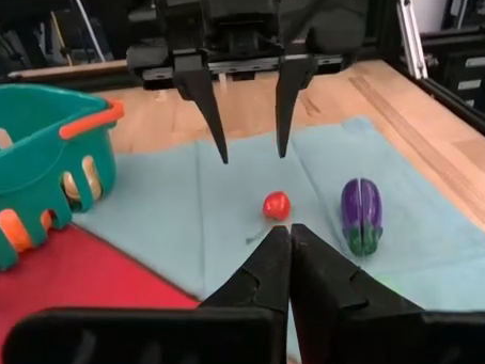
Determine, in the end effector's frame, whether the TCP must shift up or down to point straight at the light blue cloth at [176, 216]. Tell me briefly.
You'd move down.
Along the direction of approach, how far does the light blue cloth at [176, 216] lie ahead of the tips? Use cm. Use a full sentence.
To be level with the light blue cloth at [176, 216], the gripper must still advance 19.3 cm.
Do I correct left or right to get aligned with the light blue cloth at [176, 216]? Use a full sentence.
To line up with the light blue cloth at [176, 216], the gripper must shift left.
